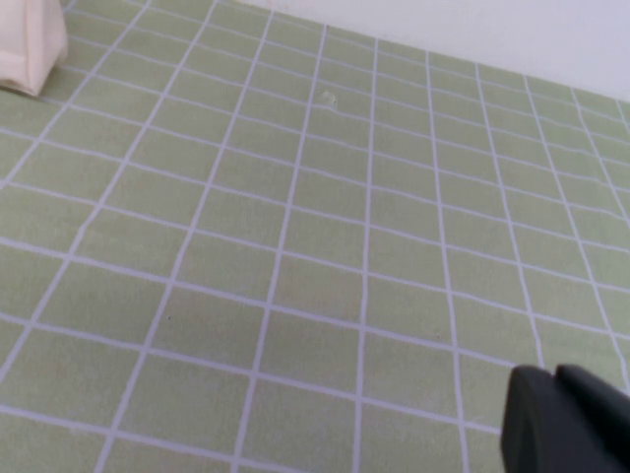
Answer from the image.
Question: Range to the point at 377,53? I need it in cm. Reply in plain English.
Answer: The distance between the lens and the point at 377,53 is 53.6 cm.

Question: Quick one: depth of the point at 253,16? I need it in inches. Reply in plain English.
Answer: Seen from the camera, the point at 253,16 lies at a depth of 20.5 in.

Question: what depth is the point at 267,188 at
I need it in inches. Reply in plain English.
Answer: From where the picture was taken, the point at 267,188 is about 14.4 in away.

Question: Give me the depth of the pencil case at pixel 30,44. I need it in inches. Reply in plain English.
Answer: The estimated depth of the pencil case at pixel 30,44 from the camera is 13.3 in.

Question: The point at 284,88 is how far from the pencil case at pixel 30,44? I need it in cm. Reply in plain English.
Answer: The distance separating the pencil case at pixel 30,44 and the point at 284,88 is roughly 18.0 cm.

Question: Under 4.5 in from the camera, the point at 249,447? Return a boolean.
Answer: False

